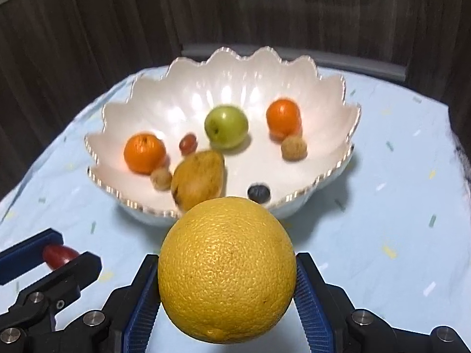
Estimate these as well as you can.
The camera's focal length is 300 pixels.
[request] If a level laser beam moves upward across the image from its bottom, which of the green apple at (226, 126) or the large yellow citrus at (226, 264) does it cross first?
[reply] the large yellow citrus
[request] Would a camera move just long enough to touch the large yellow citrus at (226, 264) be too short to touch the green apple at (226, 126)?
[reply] yes
